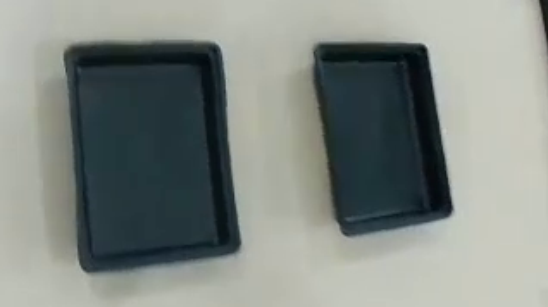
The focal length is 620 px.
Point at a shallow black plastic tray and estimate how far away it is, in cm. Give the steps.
Position in the image: (149, 106)
Edges: (145, 46), (159, 263)
Apparent span = √((159 - 145)² + (263 - 46)²) = 217 px
Actual span ≈ 18.7 cm
Depth = focal length · actual span / apparent span = 620 · 18.7 / 217 = 53.4 cm
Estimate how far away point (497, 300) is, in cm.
71.6
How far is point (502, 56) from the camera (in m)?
0.73
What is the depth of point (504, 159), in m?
0.73
